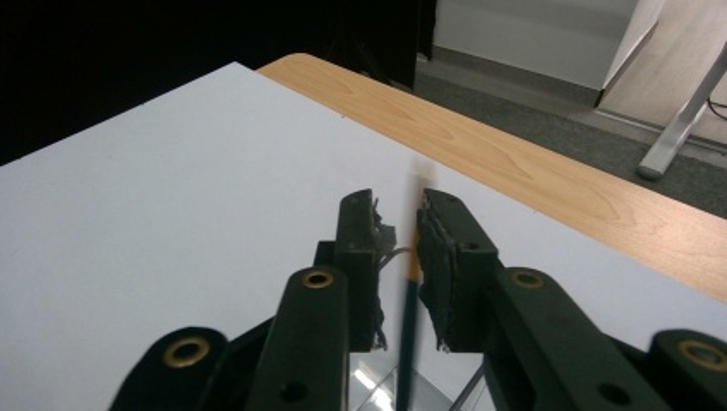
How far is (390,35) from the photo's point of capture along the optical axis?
131.4 centimetres

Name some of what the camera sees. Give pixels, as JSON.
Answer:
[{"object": "thin dark stick", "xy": [408, 309]}]

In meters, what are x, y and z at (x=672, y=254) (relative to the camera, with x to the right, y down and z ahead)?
(0.218, 0.034, 0.259)

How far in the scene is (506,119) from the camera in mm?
1445

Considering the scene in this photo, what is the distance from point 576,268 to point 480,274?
0.198 m

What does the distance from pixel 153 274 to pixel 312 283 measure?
225 millimetres

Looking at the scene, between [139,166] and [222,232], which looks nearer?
[222,232]

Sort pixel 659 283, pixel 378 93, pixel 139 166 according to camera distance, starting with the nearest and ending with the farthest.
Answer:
pixel 659 283
pixel 139 166
pixel 378 93

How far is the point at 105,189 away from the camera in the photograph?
1.041 ft

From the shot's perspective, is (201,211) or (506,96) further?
(506,96)

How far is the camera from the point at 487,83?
1.620 metres

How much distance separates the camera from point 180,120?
1.257ft

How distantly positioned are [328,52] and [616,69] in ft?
3.577

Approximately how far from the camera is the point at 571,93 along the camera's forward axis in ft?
4.693

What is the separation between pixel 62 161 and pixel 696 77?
2.067m

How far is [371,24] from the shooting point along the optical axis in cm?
130.9

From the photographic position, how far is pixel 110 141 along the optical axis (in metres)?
0.367

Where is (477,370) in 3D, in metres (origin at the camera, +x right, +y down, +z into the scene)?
(0.061, 0.088, 0.197)
